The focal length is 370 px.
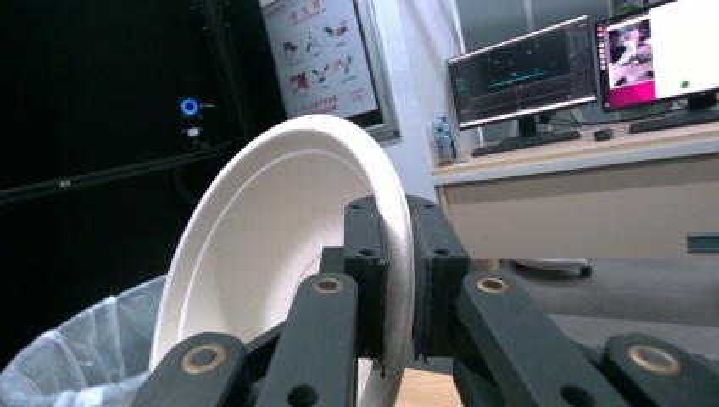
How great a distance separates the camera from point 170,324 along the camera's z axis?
0.630 feet

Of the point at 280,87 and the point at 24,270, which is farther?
the point at 280,87

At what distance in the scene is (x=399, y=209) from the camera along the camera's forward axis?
97mm

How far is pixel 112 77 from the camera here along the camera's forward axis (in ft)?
4.27

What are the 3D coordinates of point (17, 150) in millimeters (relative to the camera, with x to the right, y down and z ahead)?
(-1005, -157, 1080)

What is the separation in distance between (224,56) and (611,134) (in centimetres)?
152.7

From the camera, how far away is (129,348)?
0.39m

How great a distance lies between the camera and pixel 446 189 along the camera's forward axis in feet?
5.10

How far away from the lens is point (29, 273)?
1082mm

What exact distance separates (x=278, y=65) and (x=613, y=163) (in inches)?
56.32

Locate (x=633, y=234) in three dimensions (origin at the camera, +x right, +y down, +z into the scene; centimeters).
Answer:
(92.9, 10.7, 123.6)

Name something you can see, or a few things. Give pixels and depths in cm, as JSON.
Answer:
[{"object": "bowl", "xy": [278, 246], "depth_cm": 20.2}]

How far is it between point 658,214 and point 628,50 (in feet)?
2.11

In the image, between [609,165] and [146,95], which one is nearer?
[609,165]

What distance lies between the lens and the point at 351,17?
4.948 ft

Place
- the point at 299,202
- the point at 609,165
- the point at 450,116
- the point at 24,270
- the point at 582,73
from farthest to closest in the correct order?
1. the point at 450,116
2. the point at 582,73
3. the point at 609,165
4. the point at 24,270
5. the point at 299,202

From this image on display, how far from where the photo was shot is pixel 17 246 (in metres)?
1.06

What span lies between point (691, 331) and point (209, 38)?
7.086 ft
